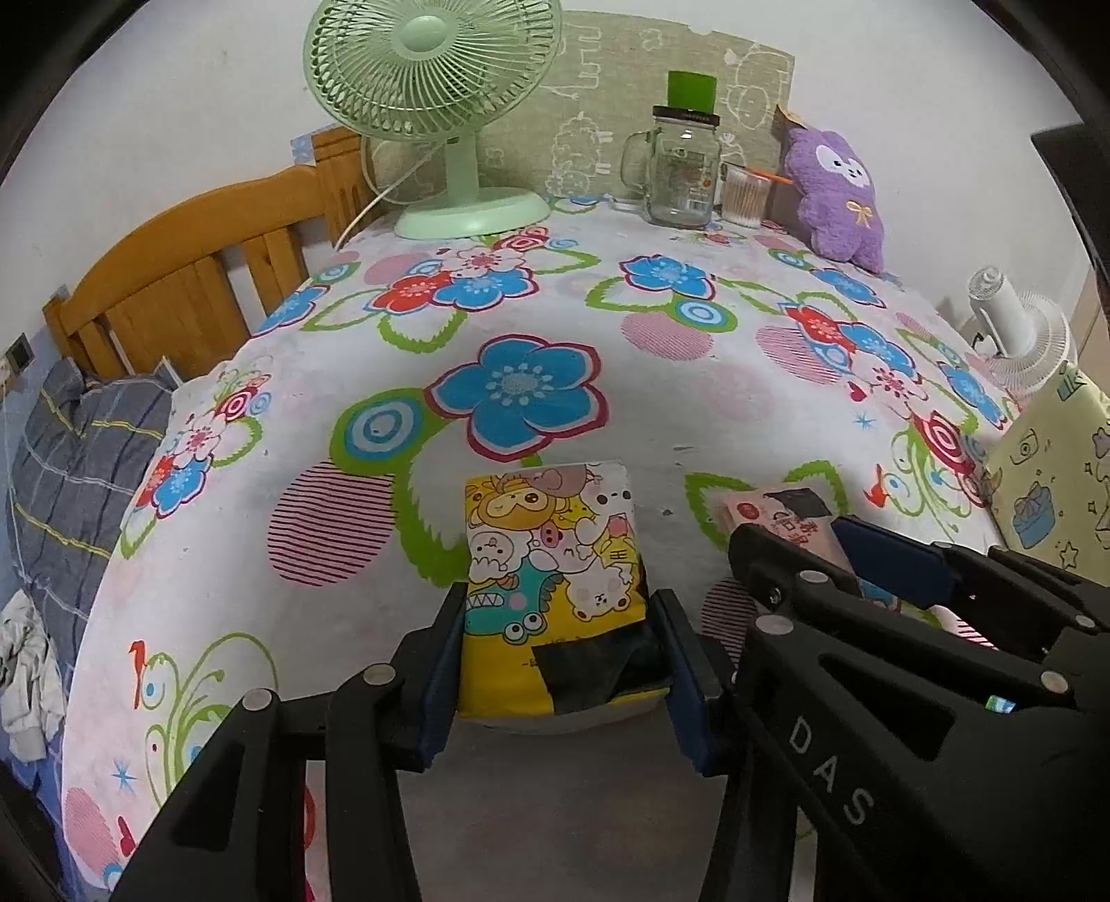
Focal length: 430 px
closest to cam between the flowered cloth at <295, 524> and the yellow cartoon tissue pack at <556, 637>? the yellow cartoon tissue pack
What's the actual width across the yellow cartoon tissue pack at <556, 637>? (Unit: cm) 4.5 cm
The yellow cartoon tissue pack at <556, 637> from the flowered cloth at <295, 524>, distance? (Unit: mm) 115 mm
